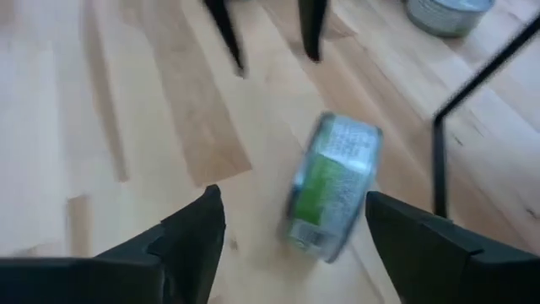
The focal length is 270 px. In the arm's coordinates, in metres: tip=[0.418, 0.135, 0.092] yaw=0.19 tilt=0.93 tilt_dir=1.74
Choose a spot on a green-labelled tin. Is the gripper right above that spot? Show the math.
Green-labelled tin: at (334, 176)
Spot straight below the gripper: (292, 228)
Gap right in the picture ≈ 0.019 m
Gap up in the picture ≈ 0.019 m
Picture right, in the arm's axes = (cos(yaw), sin(yaw)) = (cos(0.19), sin(0.19)) = (0.982, 0.189)
Picture up, in the arm's axes = (-sin(yaw), cos(yaw)) = (-0.189, 0.982)
Move = gap right · picture right + gap up · picture up = 0.019 · (0.982, 0.189) + 0.019 · (-0.189, 0.982) = (0.015, 0.022) m
Target = tip + move = (0.418, 0.135) + (0.015, 0.022) = (0.433, 0.157) m
Distance to move = √(0.015² + 0.022²) = 0.027 m
Lined up (within 0.02 m)? 0.027 ≥ 0.02, so no
